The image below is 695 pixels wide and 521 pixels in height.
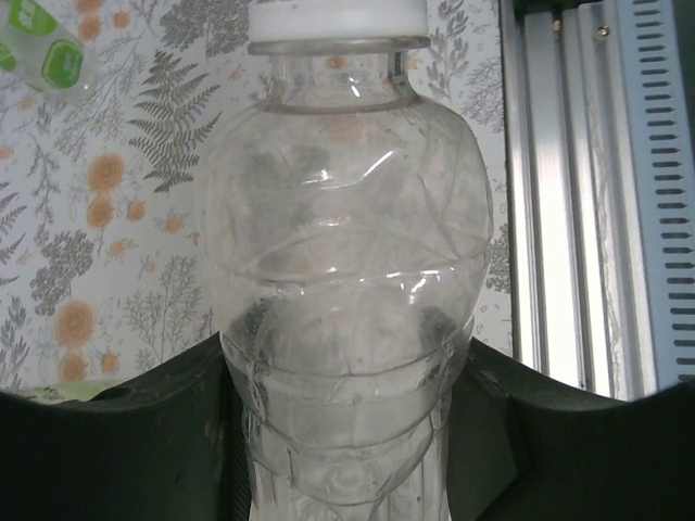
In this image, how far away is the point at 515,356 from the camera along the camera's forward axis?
1.018 ft

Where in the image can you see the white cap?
(338, 16)

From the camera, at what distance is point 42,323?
39.2cm

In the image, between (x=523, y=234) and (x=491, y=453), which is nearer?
(x=491, y=453)

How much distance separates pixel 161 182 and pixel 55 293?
0.144 metres

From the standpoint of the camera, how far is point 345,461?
0.276 feet

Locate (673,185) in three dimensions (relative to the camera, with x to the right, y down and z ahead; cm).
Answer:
(24.6, -5.7, 31.3)

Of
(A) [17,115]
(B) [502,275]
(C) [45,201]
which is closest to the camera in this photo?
(B) [502,275]

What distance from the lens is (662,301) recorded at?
0.981ft

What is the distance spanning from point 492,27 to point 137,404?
1.344ft

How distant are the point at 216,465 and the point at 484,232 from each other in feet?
0.925

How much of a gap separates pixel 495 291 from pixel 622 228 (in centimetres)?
10.4

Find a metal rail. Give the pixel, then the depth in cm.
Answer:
[586, 163], 32.8 cm

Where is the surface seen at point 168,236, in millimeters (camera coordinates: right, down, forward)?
(-159, -23, 386)

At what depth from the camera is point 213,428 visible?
8.7 centimetres

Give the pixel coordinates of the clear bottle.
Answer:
(348, 250)

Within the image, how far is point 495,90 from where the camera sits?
0.354 metres

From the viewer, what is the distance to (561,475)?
55 millimetres

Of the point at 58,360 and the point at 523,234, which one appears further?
the point at 58,360

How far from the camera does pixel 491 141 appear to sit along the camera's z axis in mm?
346
